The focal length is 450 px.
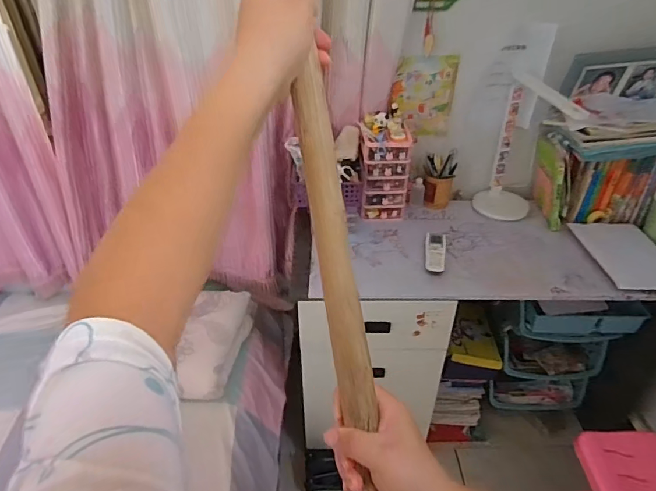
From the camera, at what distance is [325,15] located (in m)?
1.19

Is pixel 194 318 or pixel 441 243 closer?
pixel 441 243

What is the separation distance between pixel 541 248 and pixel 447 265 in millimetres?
279

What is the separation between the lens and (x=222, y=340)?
135.8 centimetres

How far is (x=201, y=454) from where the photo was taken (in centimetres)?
114.0

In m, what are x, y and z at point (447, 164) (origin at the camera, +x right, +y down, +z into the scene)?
(0.370, -0.252, 1.387)

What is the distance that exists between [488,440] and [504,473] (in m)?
0.12

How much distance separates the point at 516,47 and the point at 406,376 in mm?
973

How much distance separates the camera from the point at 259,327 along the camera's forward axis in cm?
156.8

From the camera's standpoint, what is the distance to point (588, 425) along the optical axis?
66.39 inches

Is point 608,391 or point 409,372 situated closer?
point 409,372

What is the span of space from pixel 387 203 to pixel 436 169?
203 mm

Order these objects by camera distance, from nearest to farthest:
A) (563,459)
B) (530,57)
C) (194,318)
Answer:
(530,57) → (194,318) → (563,459)

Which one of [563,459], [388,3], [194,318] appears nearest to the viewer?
[388,3]

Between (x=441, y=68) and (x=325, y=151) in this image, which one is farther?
(x=441, y=68)

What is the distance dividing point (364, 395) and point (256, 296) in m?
1.23

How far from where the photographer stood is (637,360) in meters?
1.46

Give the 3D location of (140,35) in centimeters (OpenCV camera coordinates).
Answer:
(-48.6, -54.4, 115.7)

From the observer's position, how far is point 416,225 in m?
1.34

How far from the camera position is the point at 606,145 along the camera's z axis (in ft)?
3.99

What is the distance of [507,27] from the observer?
122.2 centimetres

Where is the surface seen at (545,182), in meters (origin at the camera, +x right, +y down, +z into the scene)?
(0.697, -0.201, 1.435)

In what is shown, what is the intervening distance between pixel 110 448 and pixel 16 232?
4.698ft
